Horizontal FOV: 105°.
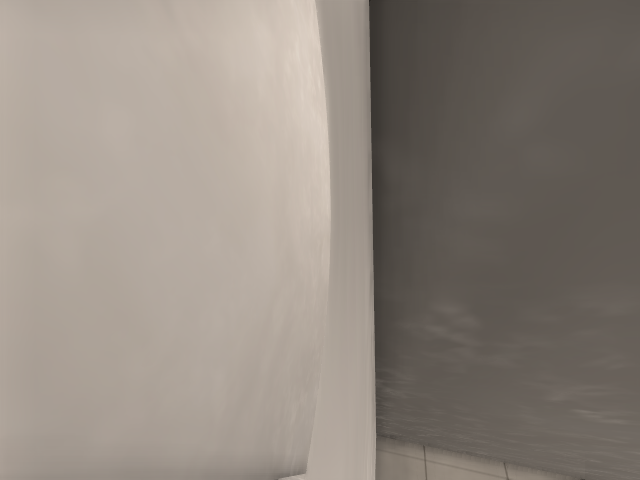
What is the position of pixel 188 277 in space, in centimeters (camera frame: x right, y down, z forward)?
(-14.4, 4.1, 26.7)

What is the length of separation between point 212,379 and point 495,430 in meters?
0.531

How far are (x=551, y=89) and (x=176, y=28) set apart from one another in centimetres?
32.3

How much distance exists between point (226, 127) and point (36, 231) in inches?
9.23

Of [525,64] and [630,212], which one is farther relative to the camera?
[630,212]

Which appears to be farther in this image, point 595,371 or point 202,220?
point 202,220

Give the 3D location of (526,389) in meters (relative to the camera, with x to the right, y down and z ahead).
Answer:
(0.214, 0.155, 0.253)

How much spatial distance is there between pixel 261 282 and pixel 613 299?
1.315ft

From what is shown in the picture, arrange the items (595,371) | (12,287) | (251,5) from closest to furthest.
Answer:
(12,287) < (595,371) < (251,5)

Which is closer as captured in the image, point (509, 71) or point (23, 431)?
point (509, 71)

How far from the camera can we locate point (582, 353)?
17.3 centimetres

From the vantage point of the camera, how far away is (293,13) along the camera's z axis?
1.817ft

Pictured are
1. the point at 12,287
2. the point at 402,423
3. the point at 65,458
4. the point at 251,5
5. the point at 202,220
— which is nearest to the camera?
the point at 12,287

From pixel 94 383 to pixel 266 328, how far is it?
28.8 cm

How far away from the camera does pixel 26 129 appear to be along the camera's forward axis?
144 mm

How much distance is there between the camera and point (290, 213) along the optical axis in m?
0.562

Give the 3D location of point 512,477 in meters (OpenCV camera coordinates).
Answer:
(0.747, 0.921, 0.946)

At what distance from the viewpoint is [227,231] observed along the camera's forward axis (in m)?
0.333

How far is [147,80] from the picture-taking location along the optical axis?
216mm

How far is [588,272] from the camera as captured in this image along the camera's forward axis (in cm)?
11.3

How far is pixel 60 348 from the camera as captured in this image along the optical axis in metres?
0.161

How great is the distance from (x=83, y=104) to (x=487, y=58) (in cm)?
24.0

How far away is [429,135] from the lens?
7.9 centimetres
